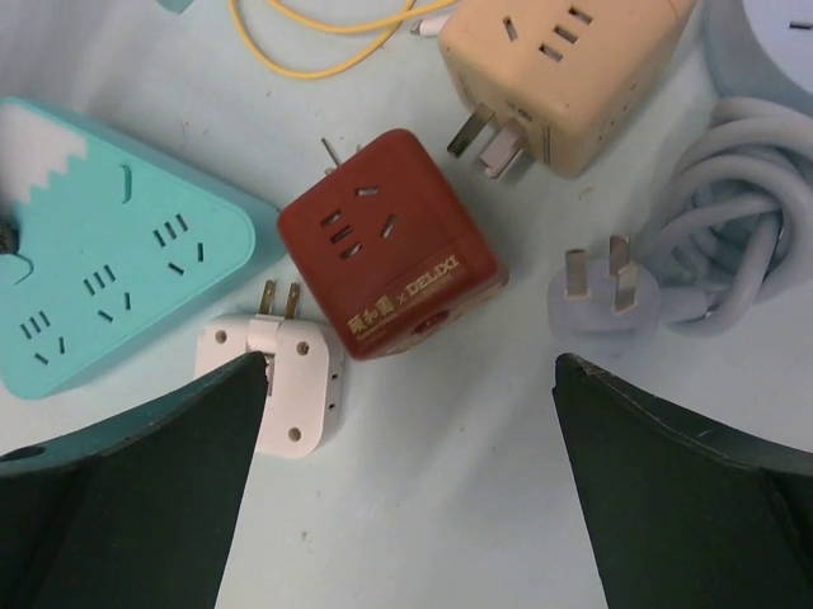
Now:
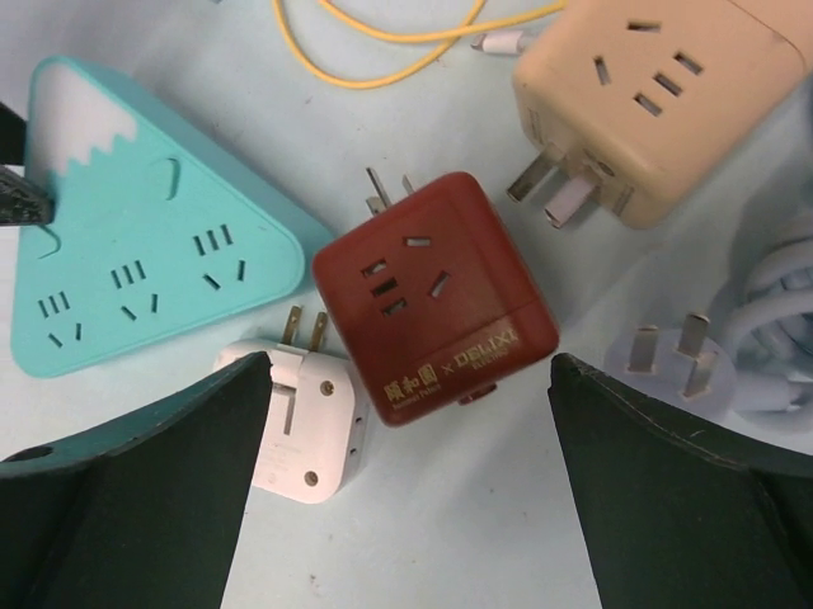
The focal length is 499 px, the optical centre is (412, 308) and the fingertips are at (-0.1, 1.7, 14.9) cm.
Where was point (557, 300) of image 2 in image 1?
[503, 244]
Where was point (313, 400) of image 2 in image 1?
[290, 361]
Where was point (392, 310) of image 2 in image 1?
[349, 254]
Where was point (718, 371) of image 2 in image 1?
[642, 286]
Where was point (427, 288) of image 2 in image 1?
[378, 230]
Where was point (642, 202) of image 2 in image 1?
[558, 141]
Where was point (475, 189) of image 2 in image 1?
[414, 142]
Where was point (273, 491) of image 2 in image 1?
[260, 450]
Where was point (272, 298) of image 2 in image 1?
[233, 270]
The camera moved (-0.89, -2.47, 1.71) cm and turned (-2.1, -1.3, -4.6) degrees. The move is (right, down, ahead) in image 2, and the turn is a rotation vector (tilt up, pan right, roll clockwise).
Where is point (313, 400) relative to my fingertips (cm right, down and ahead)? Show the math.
Match in image 1: (290, 361)
Lens distortion: small
With the camera's turn undone = (290, 361) rotated by (2.1, 1.3, 4.6) degrees = (299, 333)
Shift in y = 333 - 400 = -67 px
Pixels from centre = 333 - 308 = 25 px
Depth = (focal length * move down - pixels from centre * move ahead) / shift = (499 * (-2.47) - 25 * 1.71) / (-67) = (-1232.53 - 42.75) / (-67) = -1275.28 / (-67) = 19.0 cm
Right of the camera = (x - centre x) * depth / focal length = (313 - 412) * 19.0 / 499 = -3.8 cm
Down from the camera = (y - centre y) * depth / focal length = (400 - 308) * 19.0 / 499 = 3.5 cm
From the fingertips = (right, down, depth) - fingertips = (-3.8, 3.5, 19.0) - (-0.1, 1.7, 14.9) = (-3.7, 1.8, 4.1) cm
Would the fingertips close on that exact spot? no
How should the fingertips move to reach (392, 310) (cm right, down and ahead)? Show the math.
Match in image 1: (349, 254)
Lens distortion: small
With the camera's turn undone = (349, 254) rotated by (2.1, 1.3, 4.6) degrees = (365, 231)
Shift in y = 231 - 310 = -79 px
Pixels from centre = 231 - 308 = -77 px
Depth = (focal length * move down - pixels from centre * move ahead) / shift = (499 * (-2.47) - (-77) * 1.71) / (-79) = (-1232.53 - (-131.67)) / (-79) = -1100.86 / (-79) = 13.9 cm
Right of the camera = (x - centre x) * depth / focal length = (392 - 412) * 13.9 / 499 = -0.6 cm
Down from the camera = (y - centre y) * depth / focal length = (310 - 308) * 13.9 / 499 = 0.1 cm
From the fingertips = (right, down, depth) - fingertips = (-0.6, 0.1, 13.9) - (-0.1, 1.7, 14.9) = (-0.5, -1.6, -1.0) cm
Would the fingertips close on that exact spot? no
